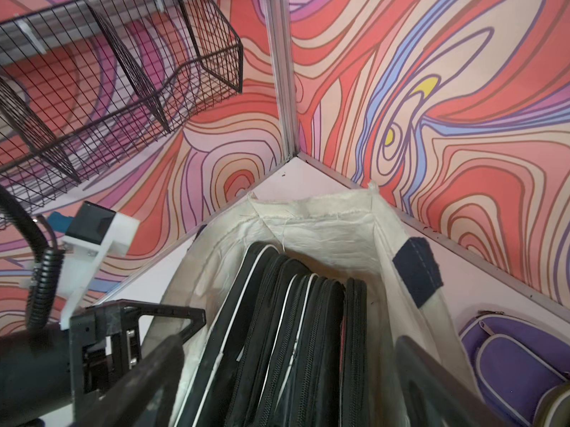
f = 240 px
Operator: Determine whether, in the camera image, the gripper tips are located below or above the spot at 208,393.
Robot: above
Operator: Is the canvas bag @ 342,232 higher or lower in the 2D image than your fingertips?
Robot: higher
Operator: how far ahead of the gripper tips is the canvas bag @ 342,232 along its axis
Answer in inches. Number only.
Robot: 6.6
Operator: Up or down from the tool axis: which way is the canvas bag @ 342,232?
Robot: down
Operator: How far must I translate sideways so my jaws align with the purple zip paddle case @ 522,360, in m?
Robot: right by 0.307
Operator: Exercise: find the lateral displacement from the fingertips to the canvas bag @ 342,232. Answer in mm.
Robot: right by 60
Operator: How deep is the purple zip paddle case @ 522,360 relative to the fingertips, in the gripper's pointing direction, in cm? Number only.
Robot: 13.9
